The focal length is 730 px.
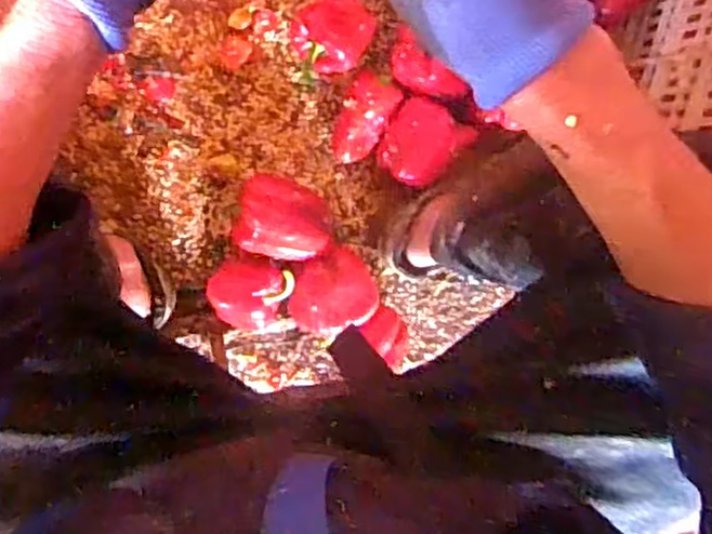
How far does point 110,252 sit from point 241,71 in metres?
0.255

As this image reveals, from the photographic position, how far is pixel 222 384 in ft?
1.650

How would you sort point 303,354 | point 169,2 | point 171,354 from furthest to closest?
1. point 303,354
2. point 169,2
3. point 171,354

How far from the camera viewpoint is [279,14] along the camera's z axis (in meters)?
0.787

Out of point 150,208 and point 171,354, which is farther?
point 150,208

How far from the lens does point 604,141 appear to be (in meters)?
0.322

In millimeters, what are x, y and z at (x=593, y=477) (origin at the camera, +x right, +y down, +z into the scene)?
(135, 120, 468)

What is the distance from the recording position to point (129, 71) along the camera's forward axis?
75.7cm

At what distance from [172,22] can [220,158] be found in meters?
0.159

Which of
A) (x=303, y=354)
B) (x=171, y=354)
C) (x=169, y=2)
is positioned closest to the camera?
(x=171, y=354)

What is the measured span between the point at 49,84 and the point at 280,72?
0.523m

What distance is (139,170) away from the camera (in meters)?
0.786

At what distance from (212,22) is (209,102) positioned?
0.088 m

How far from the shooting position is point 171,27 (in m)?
0.758

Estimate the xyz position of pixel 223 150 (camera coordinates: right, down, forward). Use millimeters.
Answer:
(-151, -132, 800)

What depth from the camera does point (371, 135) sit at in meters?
0.799

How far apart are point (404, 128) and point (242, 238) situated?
20.8 centimetres

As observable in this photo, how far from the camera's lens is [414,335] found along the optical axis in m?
0.877

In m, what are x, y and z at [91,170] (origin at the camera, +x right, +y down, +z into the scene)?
(-0.295, -0.107, 0.774)

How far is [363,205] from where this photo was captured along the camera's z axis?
2.802ft

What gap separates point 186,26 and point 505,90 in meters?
0.545

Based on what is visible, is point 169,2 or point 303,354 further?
point 303,354

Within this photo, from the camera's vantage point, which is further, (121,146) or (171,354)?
(121,146)
